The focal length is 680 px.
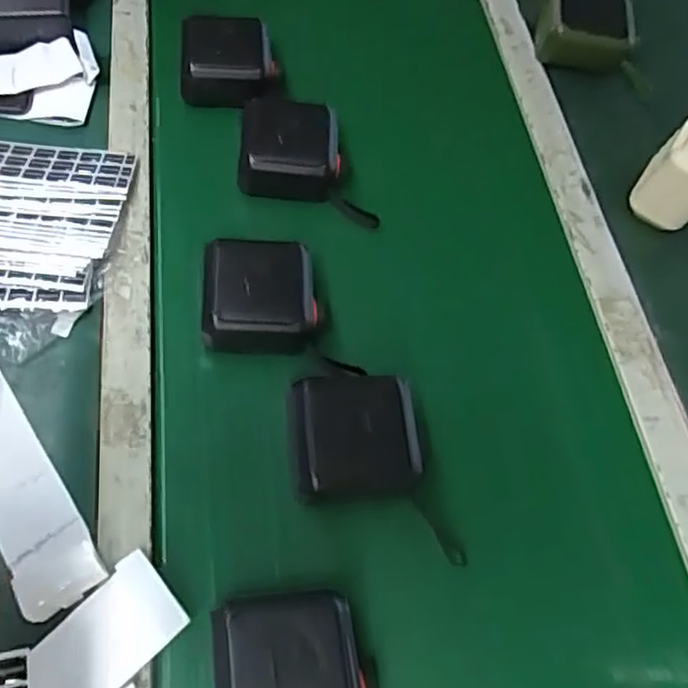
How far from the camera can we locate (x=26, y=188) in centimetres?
57.0

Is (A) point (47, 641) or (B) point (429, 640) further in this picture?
(B) point (429, 640)

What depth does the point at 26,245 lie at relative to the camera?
54.7 cm

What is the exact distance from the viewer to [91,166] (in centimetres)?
59.5

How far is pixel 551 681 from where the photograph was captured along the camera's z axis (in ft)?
1.975

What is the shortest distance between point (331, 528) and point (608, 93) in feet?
1.762

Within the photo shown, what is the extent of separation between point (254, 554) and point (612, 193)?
48.9cm

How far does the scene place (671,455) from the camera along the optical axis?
1.982 ft

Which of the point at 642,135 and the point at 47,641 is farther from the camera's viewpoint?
the point at 642,135

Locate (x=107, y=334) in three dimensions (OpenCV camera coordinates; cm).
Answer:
(-20.0, -0.8, 55.4)

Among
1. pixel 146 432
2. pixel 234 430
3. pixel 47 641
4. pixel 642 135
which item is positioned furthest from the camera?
pixel 642 135

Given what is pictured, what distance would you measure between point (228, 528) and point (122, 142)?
14.61 inches

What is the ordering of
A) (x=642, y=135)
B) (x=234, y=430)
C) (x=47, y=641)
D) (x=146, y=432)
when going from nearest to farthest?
(x=47, y=641) < (x=146, y=432) < (x=234, y=430) < (x=642, y=135)

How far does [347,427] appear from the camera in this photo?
51.4cm

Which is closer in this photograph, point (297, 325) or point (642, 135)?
point (297, 325)

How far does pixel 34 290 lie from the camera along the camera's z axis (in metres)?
0.538

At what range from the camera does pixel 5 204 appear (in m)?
0.558

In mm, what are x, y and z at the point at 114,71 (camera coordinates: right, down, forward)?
(-242, -286, 657)

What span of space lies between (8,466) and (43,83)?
0.386 meters

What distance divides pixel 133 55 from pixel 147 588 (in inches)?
20.65

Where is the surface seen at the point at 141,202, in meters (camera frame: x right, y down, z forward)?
(-0.191, -0.132, 0.606)

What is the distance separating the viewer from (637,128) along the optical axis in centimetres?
72.2

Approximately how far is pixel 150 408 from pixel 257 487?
0.378 ft
